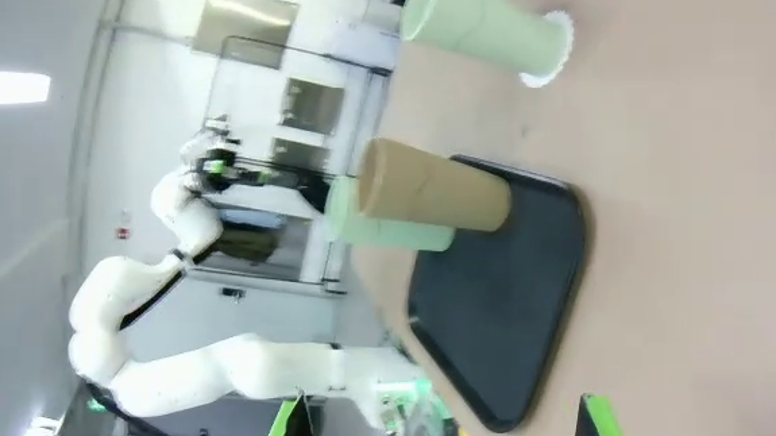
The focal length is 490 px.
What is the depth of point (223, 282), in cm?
401.3
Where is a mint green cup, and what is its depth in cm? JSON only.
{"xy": [454, 14], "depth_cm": 40.9}
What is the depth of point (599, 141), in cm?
41.5
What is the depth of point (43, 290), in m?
2.941
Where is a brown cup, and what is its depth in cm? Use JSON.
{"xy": [412, 185], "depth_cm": 47.6}
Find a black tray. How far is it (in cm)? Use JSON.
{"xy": [487, 297], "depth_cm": 55.4}
